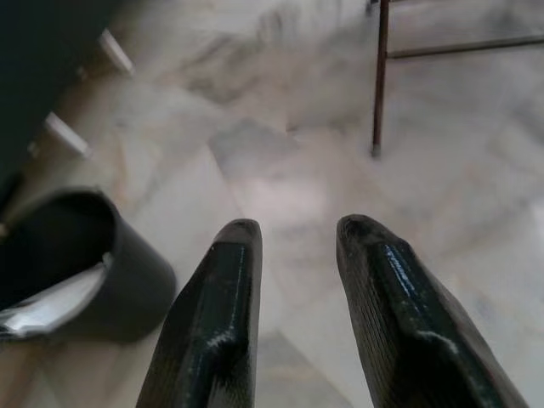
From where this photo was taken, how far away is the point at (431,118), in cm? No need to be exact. 89 cm.
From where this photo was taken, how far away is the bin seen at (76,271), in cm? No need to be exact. 87 cm.
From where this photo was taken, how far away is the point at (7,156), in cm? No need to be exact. 86 cm.
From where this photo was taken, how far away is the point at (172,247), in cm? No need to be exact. 91 cm.
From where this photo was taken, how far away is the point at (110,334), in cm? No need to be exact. 76 cm.
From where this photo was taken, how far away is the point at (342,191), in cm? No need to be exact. 85 cm.
